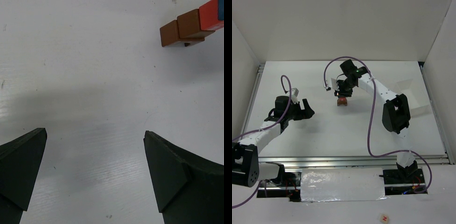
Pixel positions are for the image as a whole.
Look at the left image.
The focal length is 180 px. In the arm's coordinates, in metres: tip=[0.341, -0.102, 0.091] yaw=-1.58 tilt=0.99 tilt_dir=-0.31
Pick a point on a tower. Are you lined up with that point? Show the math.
Tower: pixel (195, 23)
Going straight down, the gripper lands at: (69, 129)
Offset right in the image ≈ 0.151 m
Offset up in the image ≈ 0.138 m
Image right, in the arm's axes = (cos(yaw), sin(yaw)) = (cos(-1.58), sin(-1.58)) = (-0.009, -1.000)
Image up, in the arm's axes = (-sin(yaw), cos(yaw)) = (1.000, -0.009)
Move = offset right × image right + offset up × image up = 0.151 × (-0.009, -1.000) + 0.138 × (1.000, -0.009) = (0.137, -0.152) m
New position = tip + move = (0.341, -0.102) + (0.137, -0.152) = (0.478, -0.254) m
Length of the move = √(0.137² + (-0.152)²) = 0.205 m
Lined up (within 0.02 m)? 0.205 ≥ 0.02, so no
